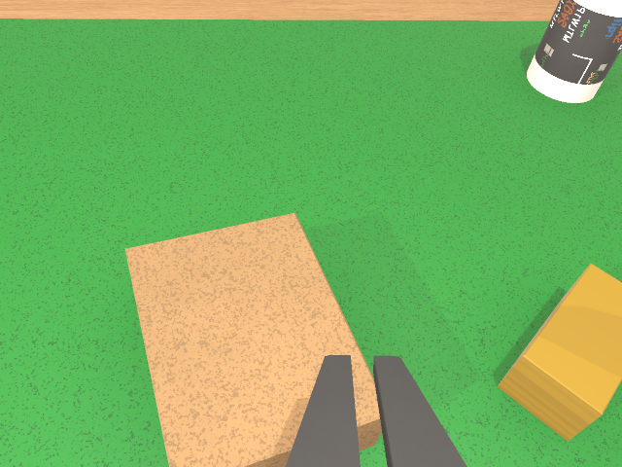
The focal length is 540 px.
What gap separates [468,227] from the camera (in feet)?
0.933

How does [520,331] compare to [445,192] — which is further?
[445,192]

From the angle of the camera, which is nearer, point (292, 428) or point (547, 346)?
point (292, 428)

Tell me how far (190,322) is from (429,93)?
24.2cm

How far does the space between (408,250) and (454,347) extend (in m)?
0.055

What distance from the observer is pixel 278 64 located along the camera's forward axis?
0.366 m

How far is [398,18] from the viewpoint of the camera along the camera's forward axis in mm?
1774

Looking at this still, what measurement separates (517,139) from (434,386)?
0.185 metres

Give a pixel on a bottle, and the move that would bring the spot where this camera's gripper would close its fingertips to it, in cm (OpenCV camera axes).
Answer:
(577, 50), offset (15.8, -15.0, 20.6)

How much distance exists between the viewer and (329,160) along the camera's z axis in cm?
30.8

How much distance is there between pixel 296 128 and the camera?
323mm

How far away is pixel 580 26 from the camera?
335mm

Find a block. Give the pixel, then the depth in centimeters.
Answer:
[572, 357], 20.6 centimeters

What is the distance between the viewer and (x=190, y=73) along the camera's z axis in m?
0.350

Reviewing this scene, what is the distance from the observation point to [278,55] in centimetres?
37.3

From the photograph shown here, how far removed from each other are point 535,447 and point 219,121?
0.235m

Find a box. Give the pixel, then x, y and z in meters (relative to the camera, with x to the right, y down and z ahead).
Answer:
(241, 341), at (-0.025, 0.039, 0.193)

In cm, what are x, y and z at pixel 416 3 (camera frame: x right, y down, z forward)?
(36.5, -79.5, 185.9)

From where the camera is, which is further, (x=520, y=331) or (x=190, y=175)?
(x=190, y=175)

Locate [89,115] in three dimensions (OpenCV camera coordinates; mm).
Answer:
(-129, -69, 313)
